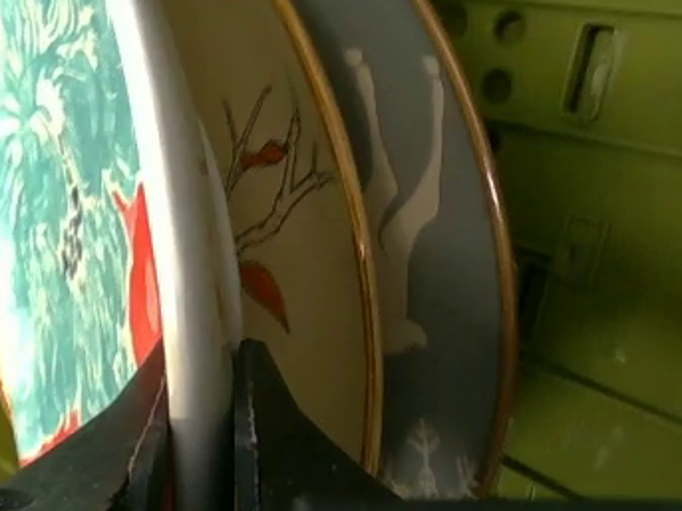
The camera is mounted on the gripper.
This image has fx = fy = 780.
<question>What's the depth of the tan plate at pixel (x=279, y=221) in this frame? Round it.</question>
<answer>About 15 centimetres from the camera.</answer>
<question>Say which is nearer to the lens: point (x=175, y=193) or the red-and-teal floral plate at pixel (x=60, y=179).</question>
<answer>Looks like point (x=175, y=193).</answer>
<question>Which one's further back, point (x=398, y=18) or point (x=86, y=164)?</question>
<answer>Farther: point (x=86, y=164)</answer>
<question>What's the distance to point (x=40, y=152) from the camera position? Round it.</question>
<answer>It's roughly 23 centimetres from the lens.</answer>
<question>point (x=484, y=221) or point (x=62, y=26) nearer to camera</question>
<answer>Point (x=484, y=221) is nearer the lens.</answer>
